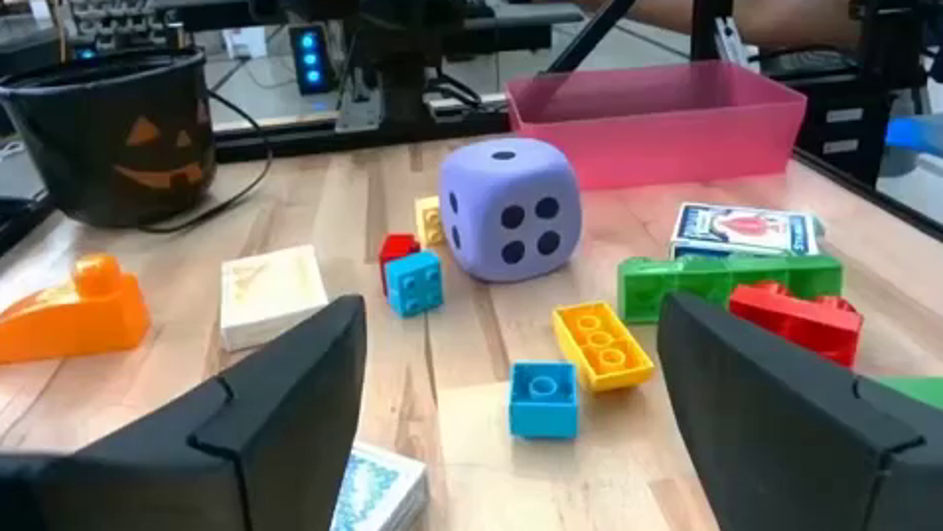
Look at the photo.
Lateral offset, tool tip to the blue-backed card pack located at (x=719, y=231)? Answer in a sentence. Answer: The off-center distance of the blue-backed card pack located at (x=719, y=231) from the gripper centerline is 0.166m right.
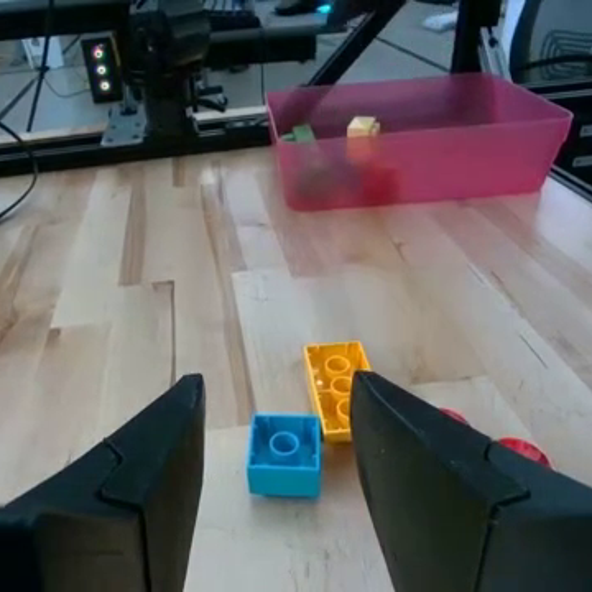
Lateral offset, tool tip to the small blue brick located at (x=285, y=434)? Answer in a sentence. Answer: The off-center distance of the small blue brick located at (x=285, y=434) from the gripper centerline is 0.013m right.
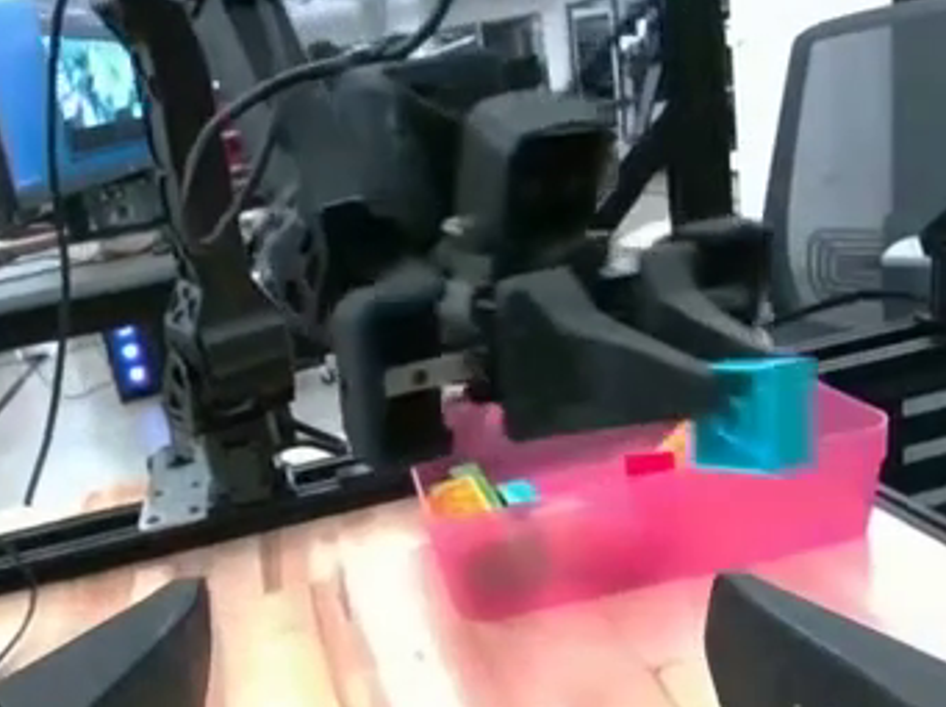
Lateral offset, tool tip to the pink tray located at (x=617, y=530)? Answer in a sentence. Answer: The off-center distance of the pink tray located at (x=617, y=530) from the gripper centerline is 0.112m right.
